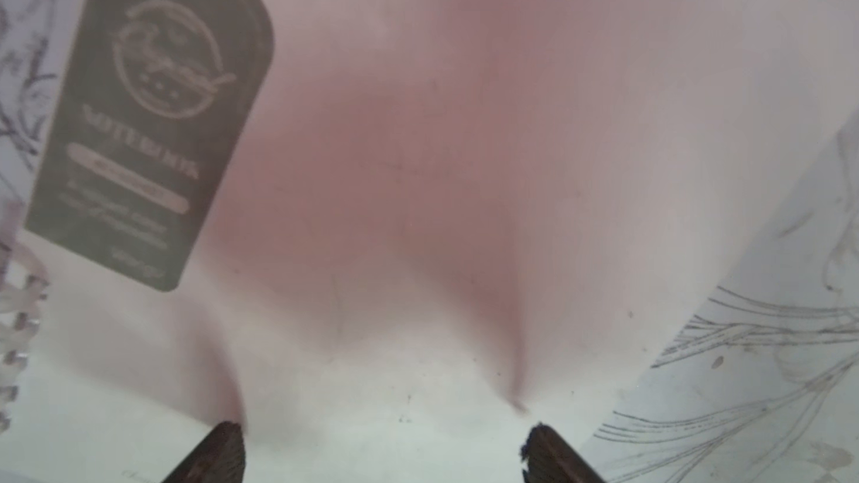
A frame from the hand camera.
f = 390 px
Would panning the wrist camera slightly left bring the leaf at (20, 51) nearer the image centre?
yes
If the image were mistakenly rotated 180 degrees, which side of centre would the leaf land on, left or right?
right
